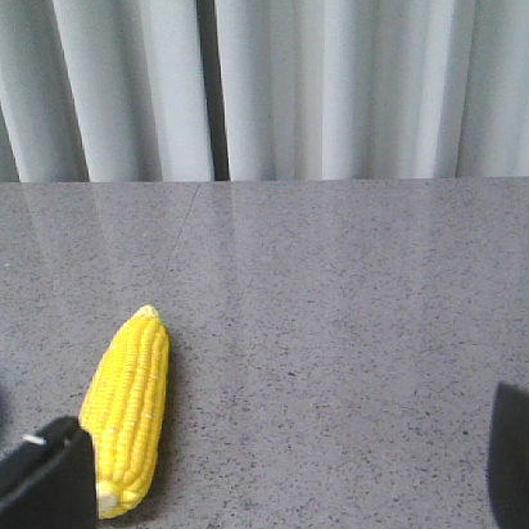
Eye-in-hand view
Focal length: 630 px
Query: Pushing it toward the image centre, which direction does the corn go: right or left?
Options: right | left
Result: right
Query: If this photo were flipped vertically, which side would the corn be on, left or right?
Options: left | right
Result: left
